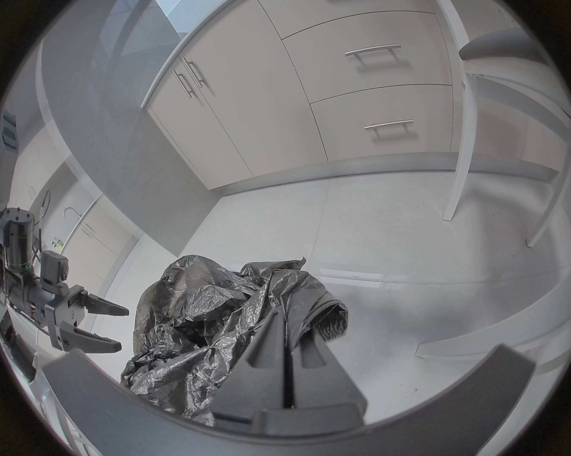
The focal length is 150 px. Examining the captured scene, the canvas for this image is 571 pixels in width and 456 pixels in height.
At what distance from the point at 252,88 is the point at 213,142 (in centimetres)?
33.8

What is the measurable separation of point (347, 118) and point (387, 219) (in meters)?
0.34

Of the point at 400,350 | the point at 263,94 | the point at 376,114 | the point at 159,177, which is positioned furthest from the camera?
the point at 159,177

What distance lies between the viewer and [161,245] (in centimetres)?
70.4

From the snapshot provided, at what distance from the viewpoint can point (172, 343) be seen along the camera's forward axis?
0.12 metres

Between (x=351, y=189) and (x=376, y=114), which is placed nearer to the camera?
(x=376, y=114)

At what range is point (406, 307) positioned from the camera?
26.0 cm

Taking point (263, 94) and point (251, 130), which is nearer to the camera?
point (263, 94)

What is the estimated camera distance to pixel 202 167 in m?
0.81

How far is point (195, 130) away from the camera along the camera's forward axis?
607 mm

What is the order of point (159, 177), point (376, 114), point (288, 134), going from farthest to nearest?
1. point (159, 177)
2. point (288, 134)
3. point (376, 114)

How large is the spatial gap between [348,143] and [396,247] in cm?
37.4

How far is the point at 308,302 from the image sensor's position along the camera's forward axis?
0.230 ft

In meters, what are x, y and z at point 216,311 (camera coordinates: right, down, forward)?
(-0.061, 0.074, 0.121)

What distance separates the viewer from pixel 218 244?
2.273ft

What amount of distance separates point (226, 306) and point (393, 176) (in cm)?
68.5

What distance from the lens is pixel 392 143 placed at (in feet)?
1.34

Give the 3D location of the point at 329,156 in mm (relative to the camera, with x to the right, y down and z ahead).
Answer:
(169, -272, 537)

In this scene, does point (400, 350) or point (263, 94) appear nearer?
point (400, 350)

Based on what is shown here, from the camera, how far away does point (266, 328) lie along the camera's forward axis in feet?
0.20

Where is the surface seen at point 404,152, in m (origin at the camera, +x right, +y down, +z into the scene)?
(0.414, -0.260, 0.414)

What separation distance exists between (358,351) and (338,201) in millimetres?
471

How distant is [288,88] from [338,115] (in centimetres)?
18.2
